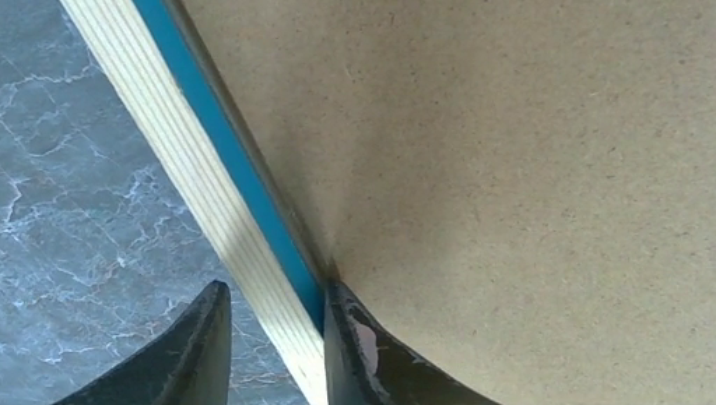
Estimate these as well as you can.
Prompt: If I'm looking through this camera, how far away is the point at x=308, y=50, in m?
Response: approx. 0.124 m

Prompt: Checking: how far is the point at x=667, y=252 from my camera right now, in m?
Response: approx. 0.134 m

Prompt: Depth difference? the point at x=649, y=359 vs. the point at x=136, y=53. I need it in m.
Response: approx. 0.025 m

